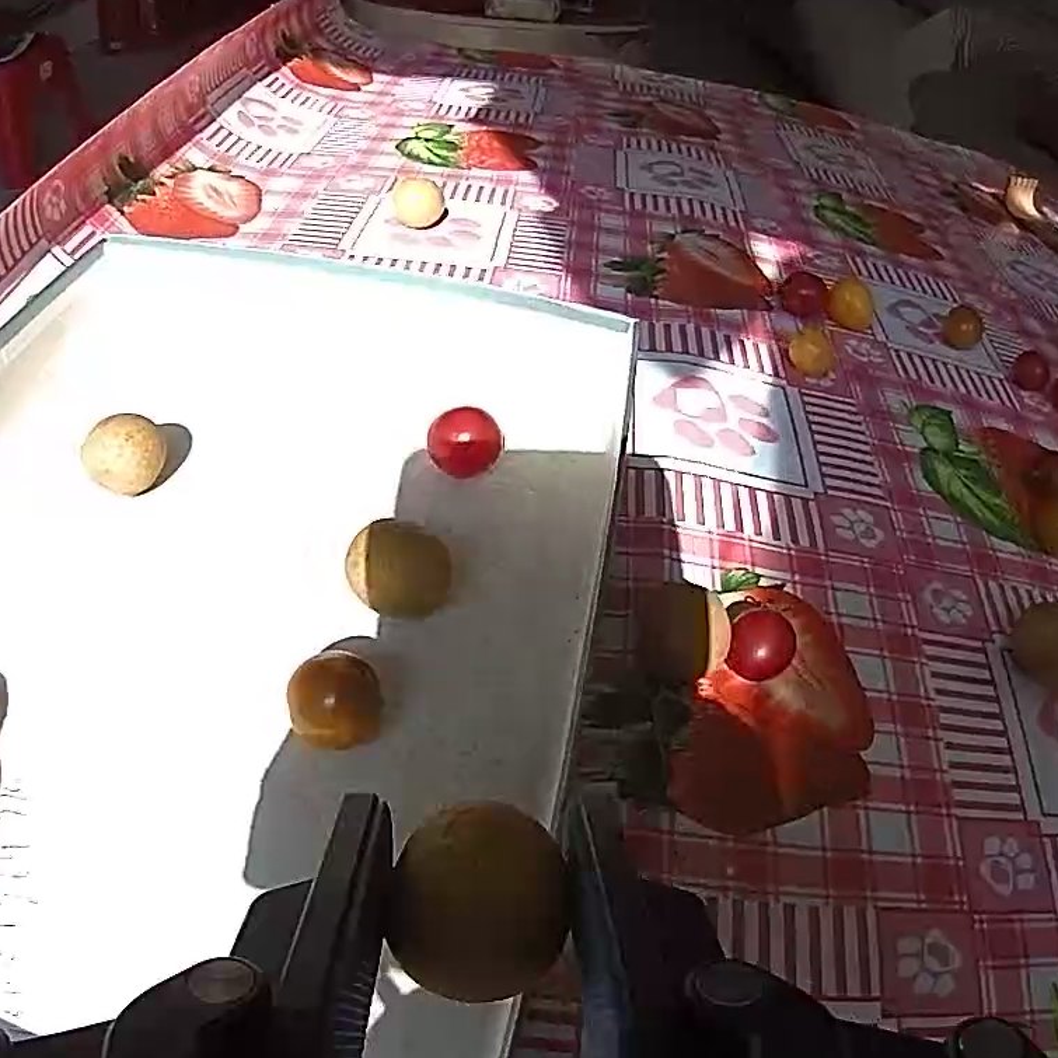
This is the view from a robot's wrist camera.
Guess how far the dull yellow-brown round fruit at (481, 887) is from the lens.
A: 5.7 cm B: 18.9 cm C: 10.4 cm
C
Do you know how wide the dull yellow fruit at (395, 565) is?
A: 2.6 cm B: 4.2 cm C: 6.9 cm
A
